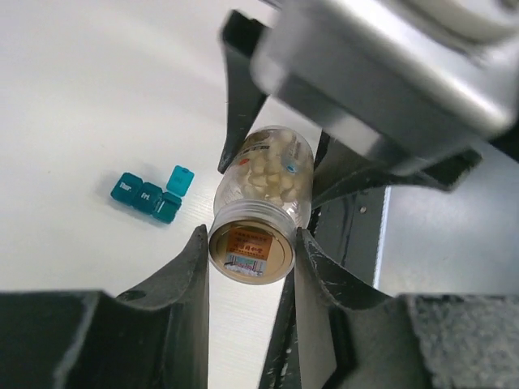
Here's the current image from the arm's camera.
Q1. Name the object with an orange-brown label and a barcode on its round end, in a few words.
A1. A jar or can

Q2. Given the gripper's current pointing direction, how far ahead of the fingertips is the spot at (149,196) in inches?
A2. 7.5 inches.

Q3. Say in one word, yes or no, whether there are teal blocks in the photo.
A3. Yes

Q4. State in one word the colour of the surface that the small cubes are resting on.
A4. White

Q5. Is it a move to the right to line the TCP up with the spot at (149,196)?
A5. No.

